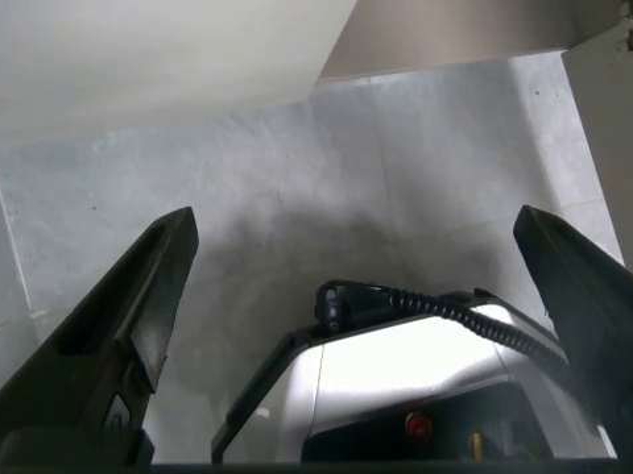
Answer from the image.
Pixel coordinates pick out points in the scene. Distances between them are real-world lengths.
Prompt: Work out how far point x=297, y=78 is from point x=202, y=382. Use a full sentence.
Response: The Euclidean distance from point x=297, y=78 to point x=202, y=382 measures 483 millimetres.

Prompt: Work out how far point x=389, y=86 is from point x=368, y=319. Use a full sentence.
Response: The Euclidean distance from point x=389, y=86 to point x=368, y=319 measures 365 millimetres.

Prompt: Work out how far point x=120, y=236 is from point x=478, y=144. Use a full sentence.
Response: The Euclidean distance from point x=120, y=236 to point x=478, y=144 measures 557 millimetres.

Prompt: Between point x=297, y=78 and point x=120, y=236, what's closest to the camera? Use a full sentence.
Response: For point x=297, y=78 versus point x=120, y=236, closer to the camera is point x=297, y=78.

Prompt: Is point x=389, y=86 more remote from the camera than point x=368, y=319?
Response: yes

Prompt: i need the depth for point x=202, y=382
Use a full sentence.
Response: The distance from the camera to point x=202, y=382 comes out to 681 millimetres.

